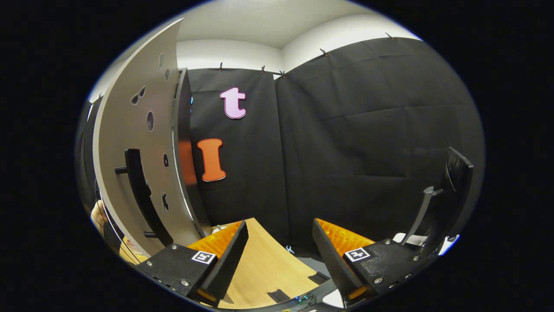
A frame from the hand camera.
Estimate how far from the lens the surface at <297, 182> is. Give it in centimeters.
~104.5 centimeters.
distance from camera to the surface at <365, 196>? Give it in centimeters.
~58.5 centimeters.
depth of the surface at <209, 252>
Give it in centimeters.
~7.4 centimeters.
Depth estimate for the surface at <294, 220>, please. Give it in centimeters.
~111.0 centimeters.
